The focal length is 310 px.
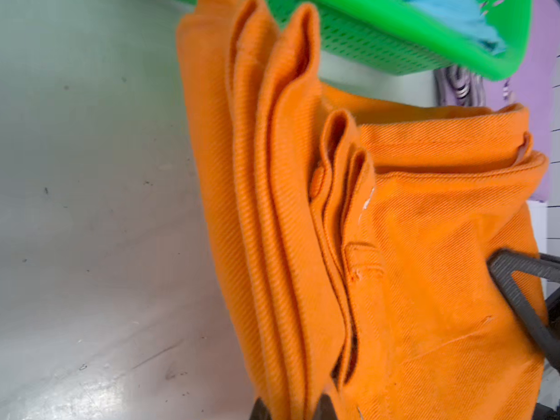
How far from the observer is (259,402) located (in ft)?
0.269

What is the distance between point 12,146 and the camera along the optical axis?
14.7 cm

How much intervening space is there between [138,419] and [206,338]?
56mm

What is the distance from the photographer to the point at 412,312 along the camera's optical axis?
0.667 feet

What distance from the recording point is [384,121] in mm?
214

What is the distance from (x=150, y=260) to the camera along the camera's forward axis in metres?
0.180

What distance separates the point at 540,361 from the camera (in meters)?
0.210

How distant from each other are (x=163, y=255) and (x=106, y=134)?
71 millimetres

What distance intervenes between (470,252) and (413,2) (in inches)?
6.39

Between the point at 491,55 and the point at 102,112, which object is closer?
the point at 102,112

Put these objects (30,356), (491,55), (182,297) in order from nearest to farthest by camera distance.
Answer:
(30,356)
(182,297)
(491,55)

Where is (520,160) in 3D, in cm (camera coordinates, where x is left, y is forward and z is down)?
(-15.6, 20.2, -2.9)

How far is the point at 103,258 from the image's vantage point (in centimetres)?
16.6

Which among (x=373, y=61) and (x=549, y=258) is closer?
(x=549, y=258)

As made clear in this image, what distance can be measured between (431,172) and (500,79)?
0.122m

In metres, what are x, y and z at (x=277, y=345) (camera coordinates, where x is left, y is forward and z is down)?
(0.001, 0.074, 0.032)

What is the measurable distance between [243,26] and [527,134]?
0.205 metres

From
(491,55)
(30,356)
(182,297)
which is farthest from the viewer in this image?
(491,55)

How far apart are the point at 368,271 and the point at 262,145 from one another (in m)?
0.114

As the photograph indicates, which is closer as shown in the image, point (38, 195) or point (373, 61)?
point (38, 195)

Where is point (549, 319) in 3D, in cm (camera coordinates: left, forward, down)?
(-18.9, 21.1, 7.3)

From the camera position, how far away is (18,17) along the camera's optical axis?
15.0 centimetres

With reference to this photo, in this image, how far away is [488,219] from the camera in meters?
0.208
